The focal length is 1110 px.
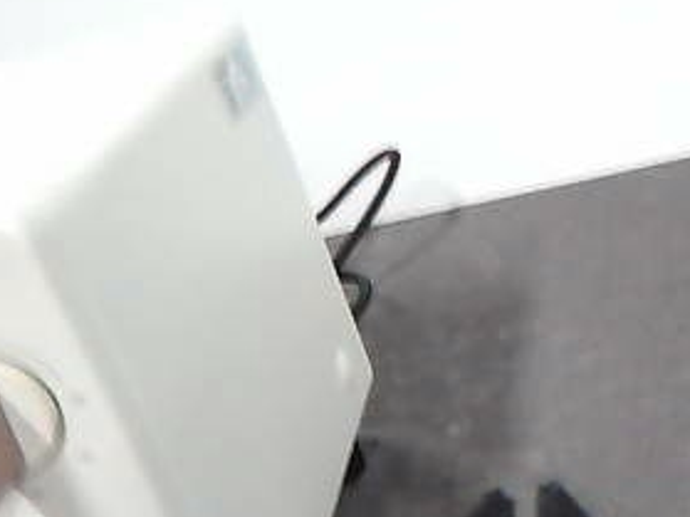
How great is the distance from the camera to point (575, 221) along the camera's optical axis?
0.692 m

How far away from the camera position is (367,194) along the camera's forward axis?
76.2 centimetres

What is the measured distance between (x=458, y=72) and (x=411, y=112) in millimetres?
43

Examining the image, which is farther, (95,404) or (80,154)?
(80,154)

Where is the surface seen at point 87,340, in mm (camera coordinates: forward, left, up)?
(300, 65, -21)

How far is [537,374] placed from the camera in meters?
0.542

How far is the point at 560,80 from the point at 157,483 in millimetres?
479

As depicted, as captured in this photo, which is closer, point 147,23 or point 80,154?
point 80,154

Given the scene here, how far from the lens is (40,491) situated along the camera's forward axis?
12.58 inches

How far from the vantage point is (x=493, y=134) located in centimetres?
74.3

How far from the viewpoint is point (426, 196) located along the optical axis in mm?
773

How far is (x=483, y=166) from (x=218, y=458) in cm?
44.0

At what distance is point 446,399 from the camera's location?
551mm

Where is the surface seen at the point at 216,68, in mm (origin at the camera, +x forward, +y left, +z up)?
(425, 47, 71)

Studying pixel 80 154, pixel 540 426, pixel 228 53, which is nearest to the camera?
pixel 80 154

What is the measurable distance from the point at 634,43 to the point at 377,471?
1.129 feet

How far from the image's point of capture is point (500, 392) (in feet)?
1.768

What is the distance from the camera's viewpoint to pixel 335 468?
453mm

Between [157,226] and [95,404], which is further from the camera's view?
[157,226]

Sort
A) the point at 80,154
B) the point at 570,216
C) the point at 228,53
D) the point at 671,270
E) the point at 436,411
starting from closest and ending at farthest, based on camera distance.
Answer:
the point at 80,154, the point at 228,53, the point at 436,411, the point at 671,270, the point at 570,216

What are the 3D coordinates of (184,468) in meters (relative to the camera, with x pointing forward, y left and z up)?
(0.331, 0.045, -0.060)

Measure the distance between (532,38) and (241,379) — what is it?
0.405 meters

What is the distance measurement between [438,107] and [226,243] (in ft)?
1.228
